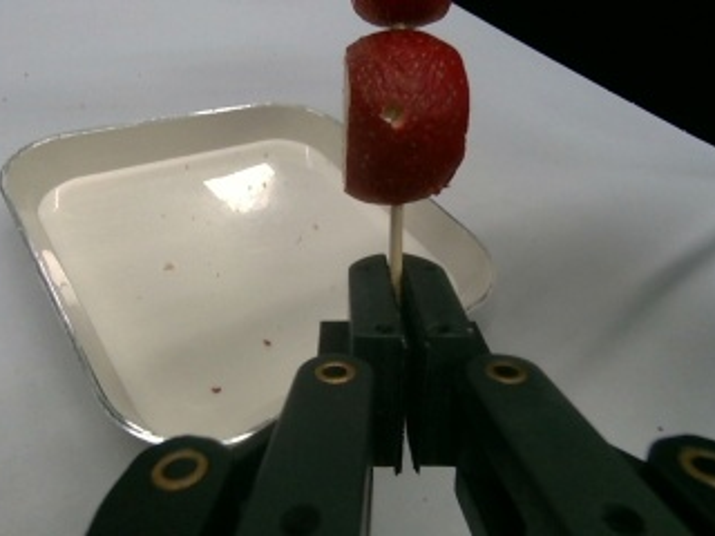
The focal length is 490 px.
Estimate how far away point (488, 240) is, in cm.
23.8
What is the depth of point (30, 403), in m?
0.136
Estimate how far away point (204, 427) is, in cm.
14.0
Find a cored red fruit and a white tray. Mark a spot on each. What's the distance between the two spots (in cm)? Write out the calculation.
Cored red fruit: pixel (405, 74), depth ≈ 8.0 cm
White tray: pixel (195, 228), depth ≈ 19.6 cm
Offset across the image ≈ 7.1 cm
Depth offset = 19.6 - 8.0 = 11.6 cm
Total distance = √(offset across the image² + depth offset²) = √(7.1² + 11.6²) = 13.6 cm
